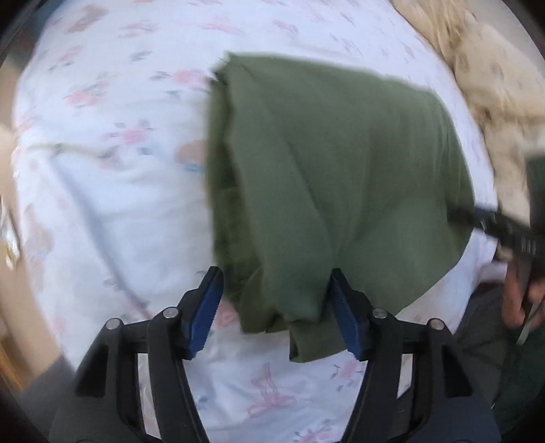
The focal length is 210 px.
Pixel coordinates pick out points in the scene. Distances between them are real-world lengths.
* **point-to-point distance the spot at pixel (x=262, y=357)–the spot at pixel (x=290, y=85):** 0.21m
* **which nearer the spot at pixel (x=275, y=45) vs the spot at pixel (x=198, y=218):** The spot at pixel (x=198, y=218)
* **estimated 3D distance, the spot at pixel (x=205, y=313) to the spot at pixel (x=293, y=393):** 0.15m
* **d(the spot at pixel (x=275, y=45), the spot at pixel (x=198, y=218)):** 0.21m
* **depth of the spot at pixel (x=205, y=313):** 0.08m
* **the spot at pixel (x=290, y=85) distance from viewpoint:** 0.12m
